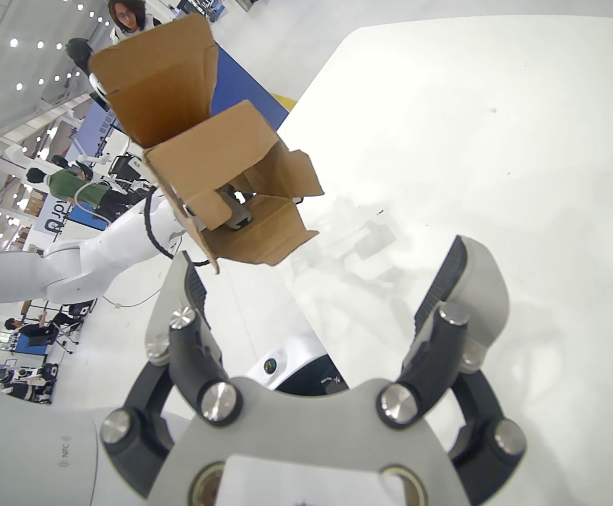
Q1. Calculate the distance from the surface at (x=135, y=339) to the surface at (x=384, y=189). Measure in centimeters. Leave out the unit.
A1. 328.8

Q2. Measure how far the surface at (x=294, y=483) and the surface at (x=387, y=258) are from each other. Measure in centimeters. Leave out the unit.
A2. 33.2

Q3. What distance is the surface at (x=384, y=189) from the camera at, in centimeters? Leave out the unit.
A3. 39.2

Q4. Between the surface at (x=152, y=134) and the surface at (x=387, y=258), which is further from where the shot was taken?
A4. surface at (x=387, y=258)

Q5. how far is the surface at (x=231, y=65) from the surface at (x=152, y=134) in real life
Measure in centimeters. Leave out the unit.
A5. 148.0

Q6. Assess if the surface at (x=169, y=304) is at a larger distance from the camera than the surface at (x=231, y=65). (yes/no)
A6. no

Q7. Give me the range from the camera to the surface at (x=294, y=483). Measure in centimeters. Leave out the unit.
A7. 4.6

Q8. What distance is the surface at (x=135, y=339) from the camera at, in centimeters? Leave out the unit.
A8. 273.2

